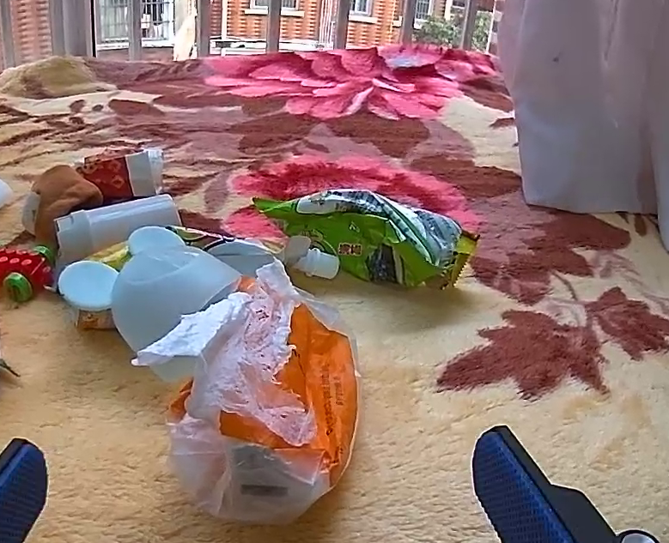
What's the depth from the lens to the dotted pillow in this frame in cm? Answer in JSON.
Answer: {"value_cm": null}
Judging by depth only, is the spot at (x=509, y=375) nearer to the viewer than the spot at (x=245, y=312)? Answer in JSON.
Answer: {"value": false}
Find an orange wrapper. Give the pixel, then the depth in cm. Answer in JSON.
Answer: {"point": [269, 412], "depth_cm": 16.5}
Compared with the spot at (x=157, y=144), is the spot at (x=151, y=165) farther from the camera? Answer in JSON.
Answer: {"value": false}
